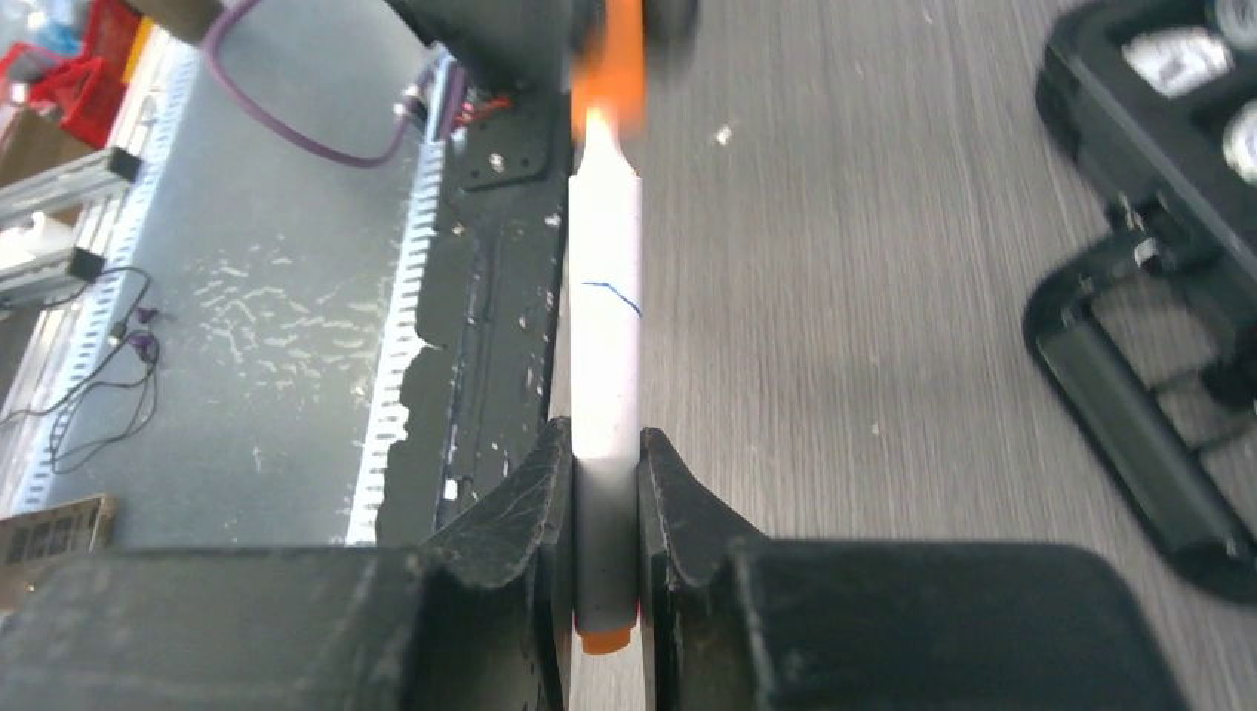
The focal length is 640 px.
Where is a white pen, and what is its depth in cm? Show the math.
Pixel: (604, 185)
Edges: (604, 116), (604, 652)
Apparent size = 652 - 116 = 536 px
True size: about 9.2 cm
Depth = focal length * true size / apparent size = 640 * 9.2 / 536 = 11.0 cm
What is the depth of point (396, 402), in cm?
41.0
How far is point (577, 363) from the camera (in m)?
0.110
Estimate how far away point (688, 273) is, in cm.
36.1
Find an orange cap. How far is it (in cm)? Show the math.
Pixel: (608, 73)
Edges: (574, 69), (645, 69)
Apparent size = 645 - 574 = 71 px
True size: about 1.1 cm
Depth = focal length * true size / apparent size = 640 * 1.1 / 71 = 9.9 cm
